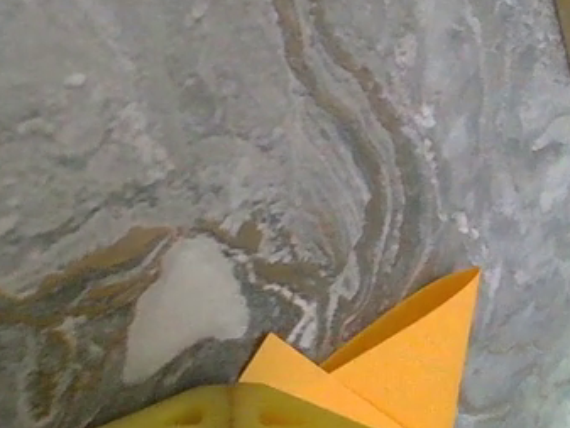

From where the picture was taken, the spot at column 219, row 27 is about 0.074 m away.
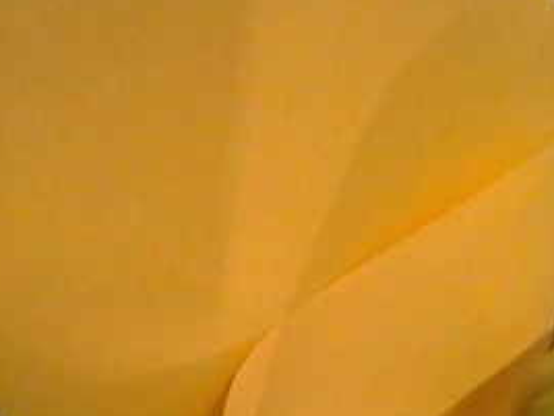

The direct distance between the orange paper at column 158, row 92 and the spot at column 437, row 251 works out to 0.045 m.
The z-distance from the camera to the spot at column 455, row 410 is 0.111 m.
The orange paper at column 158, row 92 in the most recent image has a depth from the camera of 0.085 m.
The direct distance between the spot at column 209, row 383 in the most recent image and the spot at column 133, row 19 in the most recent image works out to 0.040 m.
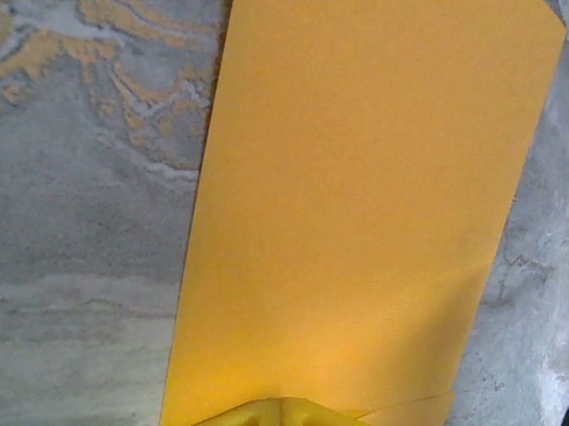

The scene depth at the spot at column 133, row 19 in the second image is 0.083 m.
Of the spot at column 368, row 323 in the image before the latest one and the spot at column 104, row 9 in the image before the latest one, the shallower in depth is the spot at column 104, row 9 in the image before the latest one.
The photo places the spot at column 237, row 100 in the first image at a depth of 0.080 m.
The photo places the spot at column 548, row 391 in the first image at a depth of 0.243 m.
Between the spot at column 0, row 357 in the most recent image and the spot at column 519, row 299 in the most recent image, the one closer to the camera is the spot at column 0, row 357 in the most recent image.
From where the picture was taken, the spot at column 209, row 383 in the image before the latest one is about 0.089 m away.
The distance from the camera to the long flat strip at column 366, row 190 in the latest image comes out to 0.096 m.
